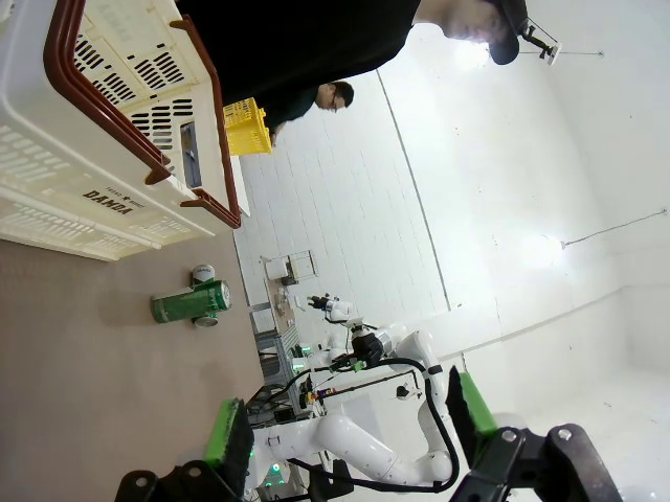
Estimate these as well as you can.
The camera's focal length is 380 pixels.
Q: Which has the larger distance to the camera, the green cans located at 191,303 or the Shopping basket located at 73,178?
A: the green cans
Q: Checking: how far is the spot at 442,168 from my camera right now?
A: 421 cm
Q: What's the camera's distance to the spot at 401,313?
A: 419 cm
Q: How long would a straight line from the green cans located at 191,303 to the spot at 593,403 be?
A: 467 cm
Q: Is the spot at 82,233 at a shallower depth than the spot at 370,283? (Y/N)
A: Y
